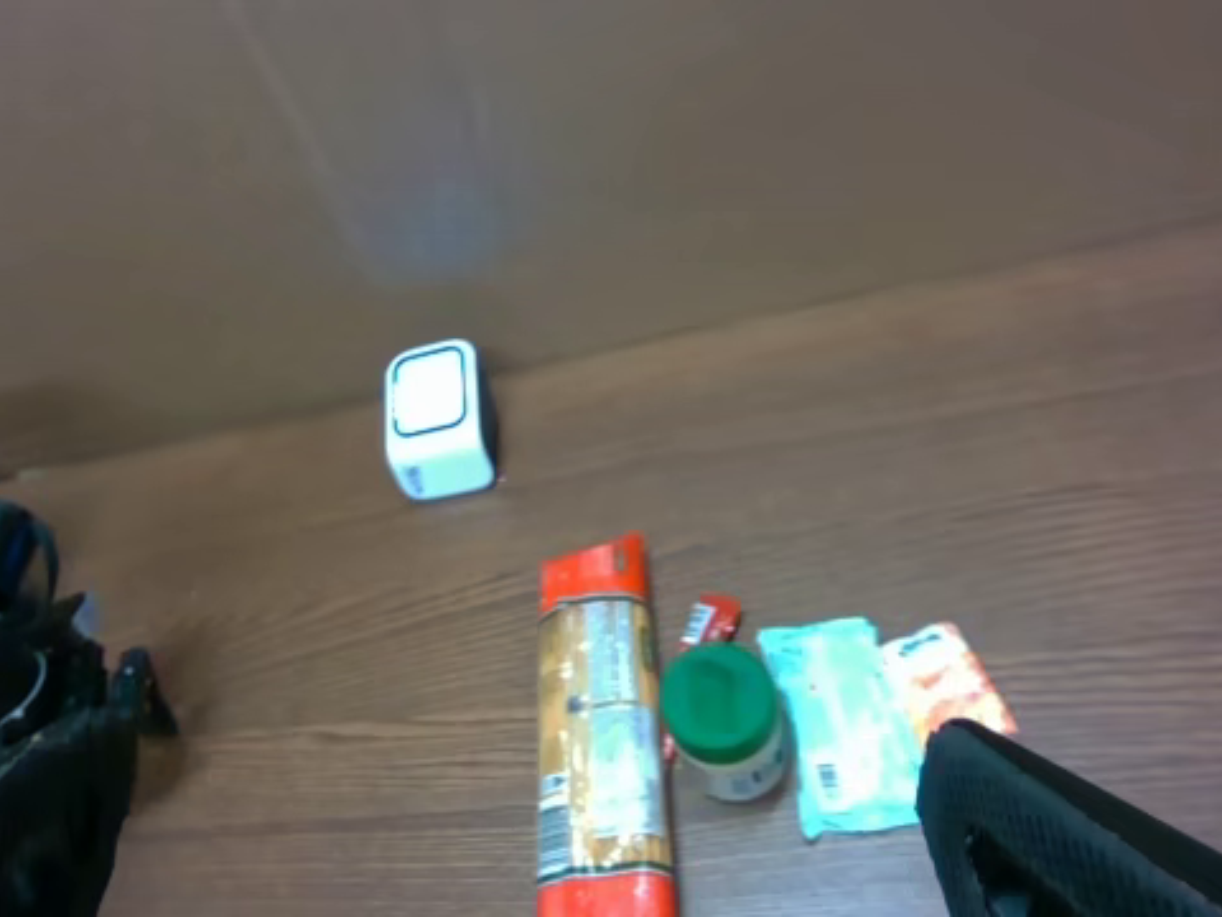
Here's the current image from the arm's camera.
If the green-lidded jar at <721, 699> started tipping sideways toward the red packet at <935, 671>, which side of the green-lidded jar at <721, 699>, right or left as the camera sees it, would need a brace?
Right.
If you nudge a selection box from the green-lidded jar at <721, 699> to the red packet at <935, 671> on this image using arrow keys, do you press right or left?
Right.
